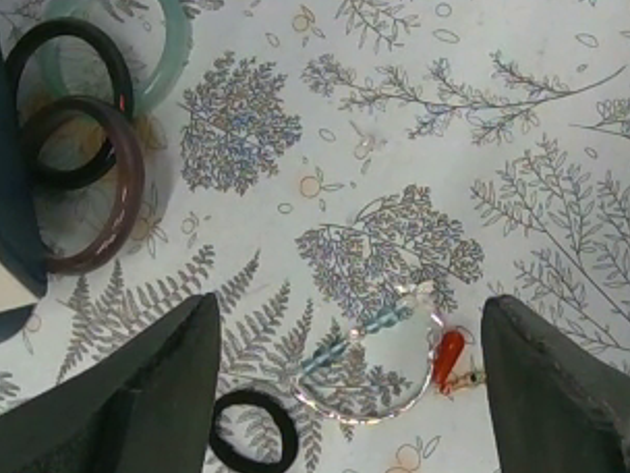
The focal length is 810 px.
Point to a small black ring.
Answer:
(249, 434)

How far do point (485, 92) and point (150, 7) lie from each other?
16.2cm

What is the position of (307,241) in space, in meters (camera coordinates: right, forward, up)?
(-0.003, 0.334, -0.002)

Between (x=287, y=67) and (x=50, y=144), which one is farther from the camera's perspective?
(x=50, y=144)

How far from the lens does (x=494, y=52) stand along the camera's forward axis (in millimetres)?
318

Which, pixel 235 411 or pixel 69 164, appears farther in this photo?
pixel 69 164

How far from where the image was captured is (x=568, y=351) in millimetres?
112

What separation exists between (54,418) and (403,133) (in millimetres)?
251

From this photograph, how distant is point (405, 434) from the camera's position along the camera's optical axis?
0.311 meters

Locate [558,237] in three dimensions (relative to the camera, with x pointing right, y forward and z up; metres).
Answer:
(0.092, 0.301, 0.000)

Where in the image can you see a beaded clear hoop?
(374, 357)

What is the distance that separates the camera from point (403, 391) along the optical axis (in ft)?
1.029

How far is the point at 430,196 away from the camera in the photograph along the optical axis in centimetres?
32.0

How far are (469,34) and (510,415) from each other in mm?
228

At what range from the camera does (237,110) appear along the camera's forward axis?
35.3 centimetres

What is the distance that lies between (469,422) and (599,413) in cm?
22.3

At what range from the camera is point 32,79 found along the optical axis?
39.0cm

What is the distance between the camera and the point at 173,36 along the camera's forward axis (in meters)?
0.360

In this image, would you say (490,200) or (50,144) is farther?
(50,144)
